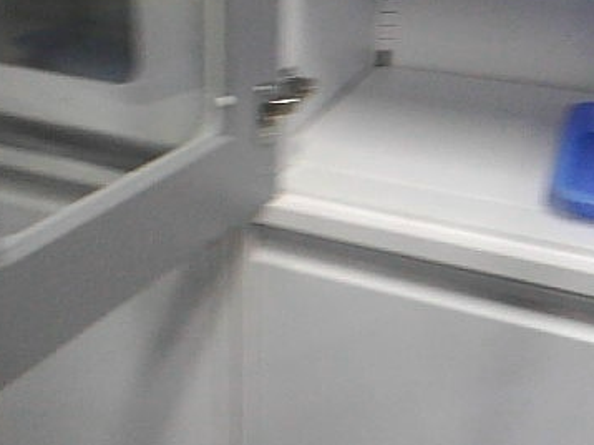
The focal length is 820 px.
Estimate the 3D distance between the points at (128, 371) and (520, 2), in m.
0.731
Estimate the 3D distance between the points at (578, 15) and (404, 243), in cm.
48.1
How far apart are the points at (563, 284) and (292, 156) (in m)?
0.282
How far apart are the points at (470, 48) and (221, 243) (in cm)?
59.4
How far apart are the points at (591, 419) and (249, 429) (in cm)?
43.2
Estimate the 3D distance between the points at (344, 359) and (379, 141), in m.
0.254
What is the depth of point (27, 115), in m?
0.516
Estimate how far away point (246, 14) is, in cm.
80.5
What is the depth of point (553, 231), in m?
0.774
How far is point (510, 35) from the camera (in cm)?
113.5
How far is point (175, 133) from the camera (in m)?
0.919
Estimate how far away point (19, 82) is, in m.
0.505
